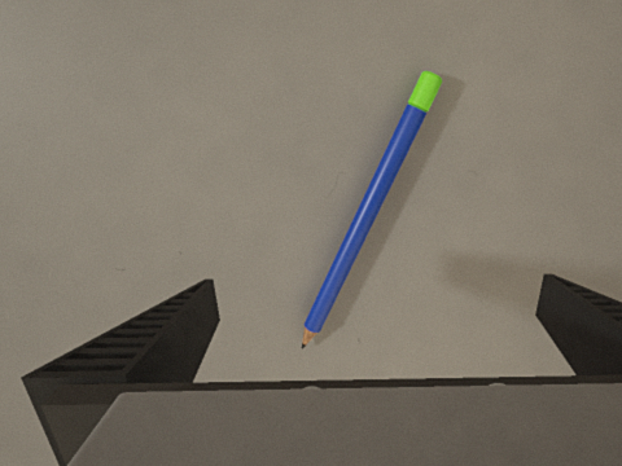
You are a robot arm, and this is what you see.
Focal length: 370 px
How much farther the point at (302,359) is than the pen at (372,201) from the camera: 1.7 in.
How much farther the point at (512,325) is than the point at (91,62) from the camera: 1.4 in.
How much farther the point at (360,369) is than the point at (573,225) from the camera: 1.4 in.
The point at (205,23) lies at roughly 6.0 in from the camera.
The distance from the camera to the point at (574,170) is 6.5 in.
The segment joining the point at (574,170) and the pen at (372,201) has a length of 3.9 in.
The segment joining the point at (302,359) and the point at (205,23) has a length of 6.6 in.
